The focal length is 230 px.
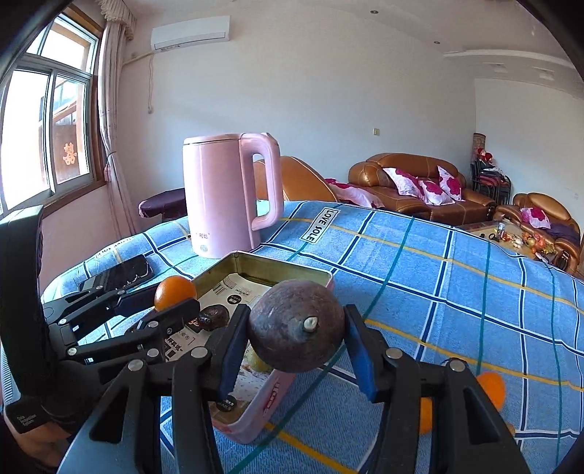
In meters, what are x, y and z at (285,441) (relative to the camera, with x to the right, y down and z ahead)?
(-0.007, 0.147, 0.126)

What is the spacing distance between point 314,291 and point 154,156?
235.6 centimetres

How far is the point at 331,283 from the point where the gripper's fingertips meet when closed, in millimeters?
118

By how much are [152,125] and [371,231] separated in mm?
2289

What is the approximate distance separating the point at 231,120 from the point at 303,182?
1.348m

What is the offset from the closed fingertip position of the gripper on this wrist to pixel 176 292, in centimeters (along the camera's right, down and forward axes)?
(-9.5, -0.3, 2.9)

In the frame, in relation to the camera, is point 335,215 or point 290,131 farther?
point 290,131

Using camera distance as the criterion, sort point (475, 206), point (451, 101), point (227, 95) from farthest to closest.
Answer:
point (451, 101), point (475, 206), point (227, 95)

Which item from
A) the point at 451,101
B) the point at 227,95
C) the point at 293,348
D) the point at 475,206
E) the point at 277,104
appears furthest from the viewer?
the point at 451,101

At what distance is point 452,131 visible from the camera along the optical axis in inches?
100.78

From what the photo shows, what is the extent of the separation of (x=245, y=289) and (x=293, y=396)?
16.8 centimetres

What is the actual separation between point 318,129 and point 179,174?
1516mm

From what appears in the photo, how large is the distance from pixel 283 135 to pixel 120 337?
91.88 inches

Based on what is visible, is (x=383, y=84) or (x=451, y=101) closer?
(x=383, y=84)

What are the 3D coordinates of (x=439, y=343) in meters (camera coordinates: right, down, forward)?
(0.161, 0.103, 0.196)

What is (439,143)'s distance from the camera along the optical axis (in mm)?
2583

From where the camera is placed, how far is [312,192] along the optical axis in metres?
1.092

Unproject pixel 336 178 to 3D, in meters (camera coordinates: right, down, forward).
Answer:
(0.478, -0.826, 2.437)

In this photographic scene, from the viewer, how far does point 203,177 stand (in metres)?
0.330

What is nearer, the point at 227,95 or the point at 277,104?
the point at 227,95

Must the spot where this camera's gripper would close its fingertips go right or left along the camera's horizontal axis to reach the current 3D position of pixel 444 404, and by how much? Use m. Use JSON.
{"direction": "right", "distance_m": 0.049}

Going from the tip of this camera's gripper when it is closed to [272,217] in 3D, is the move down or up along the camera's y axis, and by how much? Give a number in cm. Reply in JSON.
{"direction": "up", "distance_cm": 9.3}

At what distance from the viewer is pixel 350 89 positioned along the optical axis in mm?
2006

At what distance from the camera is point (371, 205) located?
1.372 m

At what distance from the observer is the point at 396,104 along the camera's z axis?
7.226 feet

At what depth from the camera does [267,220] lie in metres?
0.377

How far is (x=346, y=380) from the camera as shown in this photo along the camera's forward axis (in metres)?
0.177
